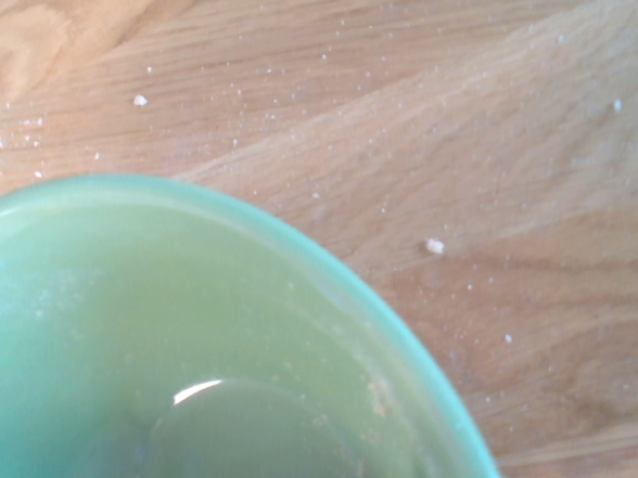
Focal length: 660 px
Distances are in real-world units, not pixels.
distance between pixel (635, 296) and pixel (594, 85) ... 4.9 cm
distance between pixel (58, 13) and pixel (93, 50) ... 2.1 cm
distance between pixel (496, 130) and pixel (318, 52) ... 5.3 cm
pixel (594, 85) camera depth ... 15.4 cm
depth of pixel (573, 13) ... 15.8 cm
